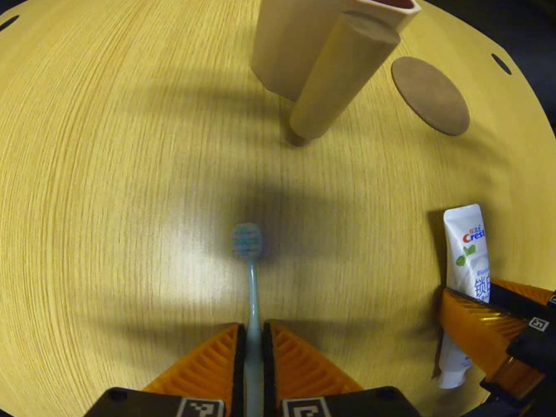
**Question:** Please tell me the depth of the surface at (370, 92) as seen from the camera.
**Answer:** 18 centimetres

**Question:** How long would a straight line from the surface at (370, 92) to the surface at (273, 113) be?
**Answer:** 9 centimetres

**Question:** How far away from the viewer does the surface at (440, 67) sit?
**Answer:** 22 centimetres

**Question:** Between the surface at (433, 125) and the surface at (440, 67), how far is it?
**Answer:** 12 centimetres

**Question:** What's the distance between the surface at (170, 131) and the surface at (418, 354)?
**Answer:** 25 centimetres

